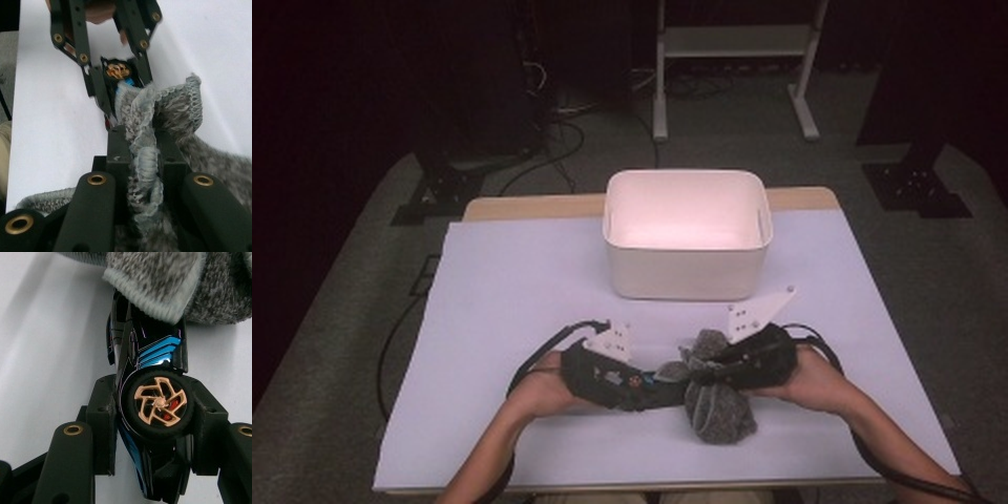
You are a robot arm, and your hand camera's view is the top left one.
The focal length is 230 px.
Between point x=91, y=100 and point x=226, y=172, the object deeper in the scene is point x=91, y=100.
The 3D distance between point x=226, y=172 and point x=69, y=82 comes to 0.19m.
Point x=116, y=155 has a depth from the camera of 0.08m.
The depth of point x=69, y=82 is 0.26m.
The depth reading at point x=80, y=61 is 0.17m.
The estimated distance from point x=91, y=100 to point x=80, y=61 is 0.08m.
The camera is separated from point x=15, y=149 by 0.21m.
